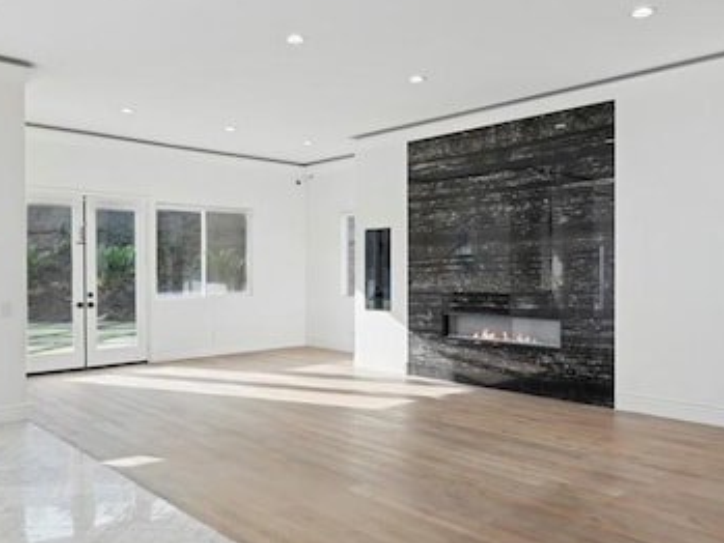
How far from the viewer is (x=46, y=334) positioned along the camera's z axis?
7840 millimetres

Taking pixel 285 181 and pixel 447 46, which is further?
pixel 285 181

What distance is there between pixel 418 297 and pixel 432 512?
4.60 metres

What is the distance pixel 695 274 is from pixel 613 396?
1.37m

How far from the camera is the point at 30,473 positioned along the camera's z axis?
156 inches

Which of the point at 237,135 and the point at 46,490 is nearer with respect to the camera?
the point at 46,490

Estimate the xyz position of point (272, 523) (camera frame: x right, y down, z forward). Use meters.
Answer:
(-0.48, 1.34, 3.27)

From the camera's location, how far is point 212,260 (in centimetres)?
964

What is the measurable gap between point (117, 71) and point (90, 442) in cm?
320

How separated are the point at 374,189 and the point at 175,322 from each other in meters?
3.54

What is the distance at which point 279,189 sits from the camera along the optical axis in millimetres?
10375

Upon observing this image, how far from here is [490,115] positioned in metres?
7.03

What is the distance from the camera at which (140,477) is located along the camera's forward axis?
3.93 meters

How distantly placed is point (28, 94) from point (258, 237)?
14.7 feet

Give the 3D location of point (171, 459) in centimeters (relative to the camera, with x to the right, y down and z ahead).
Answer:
(-135, 133, 432)

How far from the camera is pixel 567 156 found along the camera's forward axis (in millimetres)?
6391

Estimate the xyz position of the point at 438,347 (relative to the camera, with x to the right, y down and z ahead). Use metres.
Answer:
(0.93, 0.93, 7.66)

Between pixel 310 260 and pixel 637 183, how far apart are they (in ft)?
19.8

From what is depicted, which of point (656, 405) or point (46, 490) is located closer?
point (46, 490)

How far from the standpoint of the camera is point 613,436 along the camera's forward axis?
505cm

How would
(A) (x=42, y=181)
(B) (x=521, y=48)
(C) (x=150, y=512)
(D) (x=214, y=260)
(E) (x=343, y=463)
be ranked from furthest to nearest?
(D) (x=214, y=260) > (A) (x=42, y=181) > (B) (x=521, y=48) > (E) (x=343, y=463) > (C) (x=150, y=512)

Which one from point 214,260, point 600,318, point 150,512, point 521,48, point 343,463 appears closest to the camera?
point 150,512
